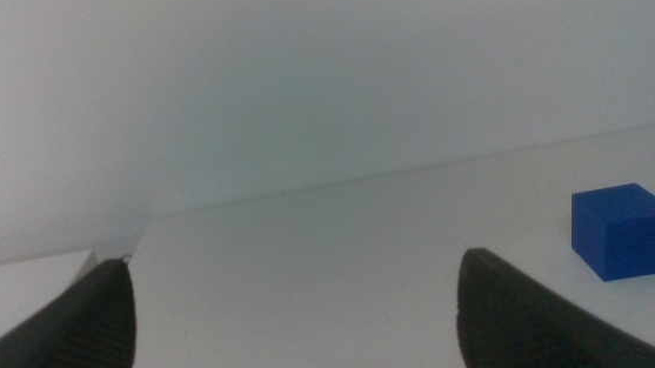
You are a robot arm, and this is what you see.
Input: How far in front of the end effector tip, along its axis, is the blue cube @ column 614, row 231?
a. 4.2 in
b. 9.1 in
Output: b. 9.1 in
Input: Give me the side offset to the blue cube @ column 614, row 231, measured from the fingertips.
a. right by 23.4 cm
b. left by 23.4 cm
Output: a. right by 23.4 cm
